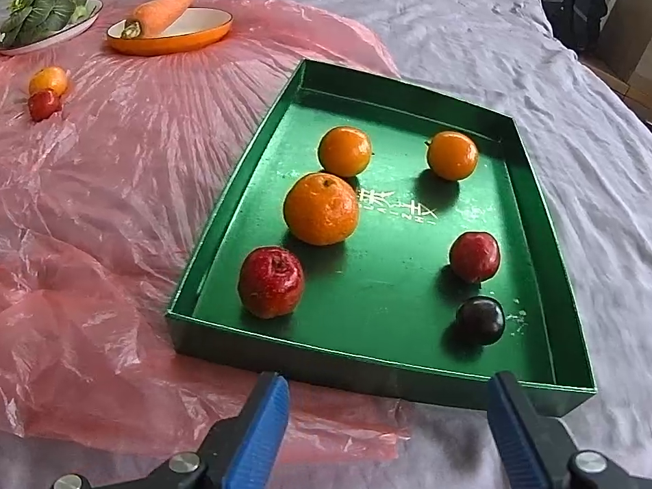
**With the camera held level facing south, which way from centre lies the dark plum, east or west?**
west

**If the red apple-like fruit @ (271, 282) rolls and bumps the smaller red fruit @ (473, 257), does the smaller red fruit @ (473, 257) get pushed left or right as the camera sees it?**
right

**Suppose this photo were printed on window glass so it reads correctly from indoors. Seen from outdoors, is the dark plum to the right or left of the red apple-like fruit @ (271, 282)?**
left

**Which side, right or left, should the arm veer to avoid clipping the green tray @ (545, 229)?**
left

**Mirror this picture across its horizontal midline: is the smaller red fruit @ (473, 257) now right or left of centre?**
right

